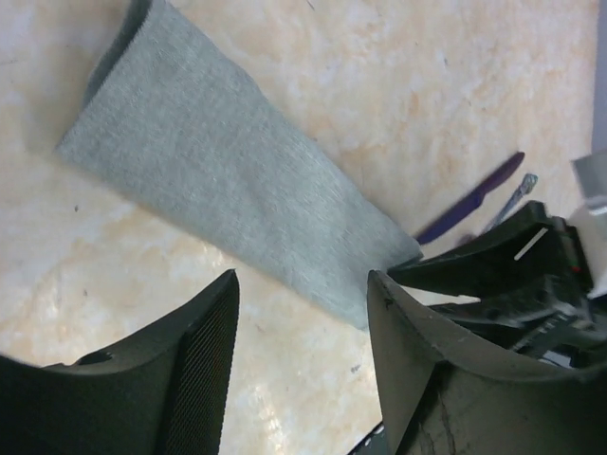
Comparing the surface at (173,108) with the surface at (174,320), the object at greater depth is the surface at (173,108).
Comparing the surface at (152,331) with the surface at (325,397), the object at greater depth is the surface at (325,397).
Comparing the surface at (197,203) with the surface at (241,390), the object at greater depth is the surface at (241,390).
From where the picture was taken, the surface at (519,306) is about 24.6cm away.
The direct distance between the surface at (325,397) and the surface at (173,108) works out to 25.1cm.
